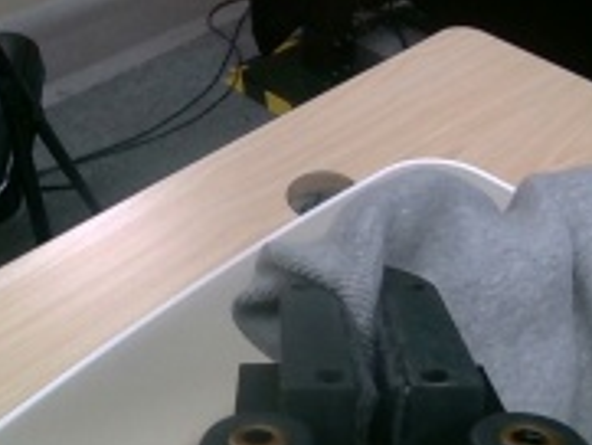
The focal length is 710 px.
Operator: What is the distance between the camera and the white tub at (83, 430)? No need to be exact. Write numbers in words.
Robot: Twenty-eight centimetres
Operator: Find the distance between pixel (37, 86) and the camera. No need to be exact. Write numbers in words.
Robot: One hundred six centimetres
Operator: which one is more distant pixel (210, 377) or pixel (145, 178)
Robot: Pixel (145, 178)
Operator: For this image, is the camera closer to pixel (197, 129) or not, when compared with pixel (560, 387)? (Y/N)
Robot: N
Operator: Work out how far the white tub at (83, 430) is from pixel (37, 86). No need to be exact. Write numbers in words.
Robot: Eighty-nine centimetres
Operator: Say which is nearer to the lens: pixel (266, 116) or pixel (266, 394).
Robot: Pixel (266, 394)
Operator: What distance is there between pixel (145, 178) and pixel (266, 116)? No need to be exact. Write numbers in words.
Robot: Thirty-four centimetres
